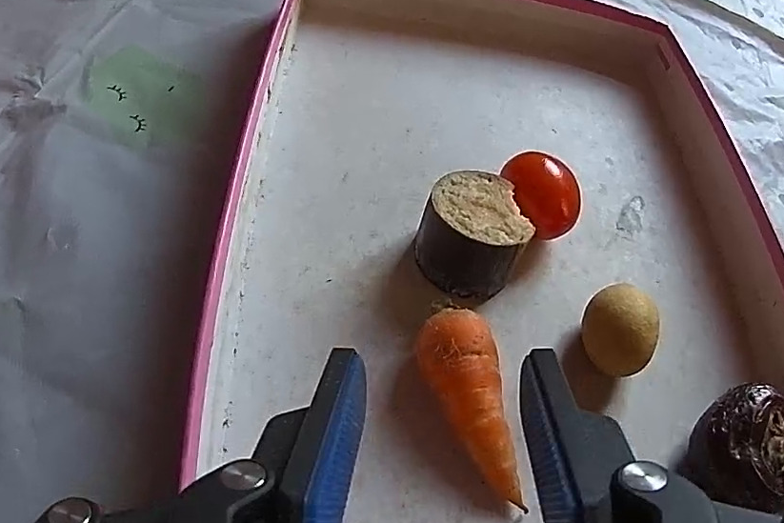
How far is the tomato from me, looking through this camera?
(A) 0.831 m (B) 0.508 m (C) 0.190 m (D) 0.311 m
(C)
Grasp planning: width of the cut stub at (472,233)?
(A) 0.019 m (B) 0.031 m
(B)
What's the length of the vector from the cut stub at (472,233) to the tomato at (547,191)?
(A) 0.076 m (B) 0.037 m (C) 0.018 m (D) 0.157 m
(B)
